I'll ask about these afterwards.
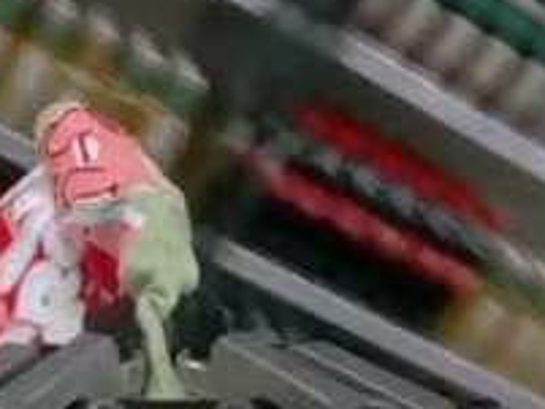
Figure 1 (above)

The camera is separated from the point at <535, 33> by 1.47 m.
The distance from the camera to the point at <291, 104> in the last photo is 1.24 m.
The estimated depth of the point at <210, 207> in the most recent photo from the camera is 1.26 m.
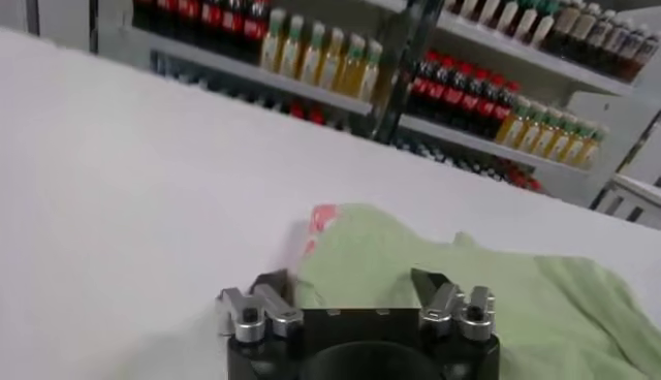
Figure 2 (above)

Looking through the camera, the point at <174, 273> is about 0.21 m away.
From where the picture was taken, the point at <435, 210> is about 0.42 m away.
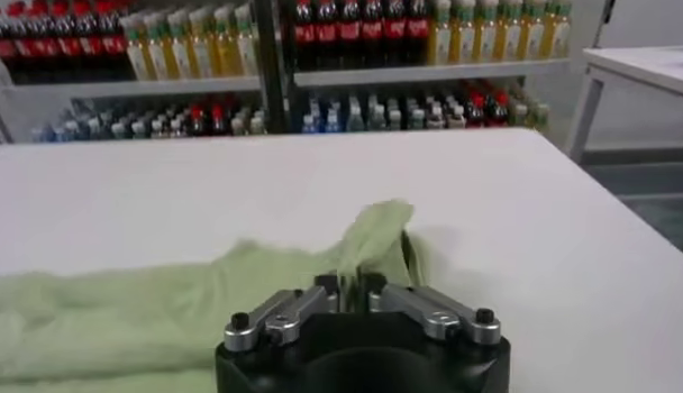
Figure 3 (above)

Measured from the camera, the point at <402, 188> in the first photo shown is 1.47 m away.
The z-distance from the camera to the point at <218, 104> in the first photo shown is 1.31 m.
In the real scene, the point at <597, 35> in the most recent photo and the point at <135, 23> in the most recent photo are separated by 1.39 m, point to point.
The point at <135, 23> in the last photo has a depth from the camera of 1.15 m.
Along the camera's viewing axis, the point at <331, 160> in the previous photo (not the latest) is 0.45 m out.
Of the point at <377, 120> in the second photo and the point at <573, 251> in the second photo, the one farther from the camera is the point at <377, 120> in the second photo.
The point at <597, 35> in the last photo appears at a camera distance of 1.05 m.
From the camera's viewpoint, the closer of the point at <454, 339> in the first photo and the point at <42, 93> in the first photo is the point at <42, 93> in the first photo.
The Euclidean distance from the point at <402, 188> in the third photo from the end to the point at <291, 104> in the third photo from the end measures 0.31 m.
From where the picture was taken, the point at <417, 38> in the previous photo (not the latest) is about 1.08 m away.
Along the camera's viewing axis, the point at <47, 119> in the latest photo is 1.46 m out.
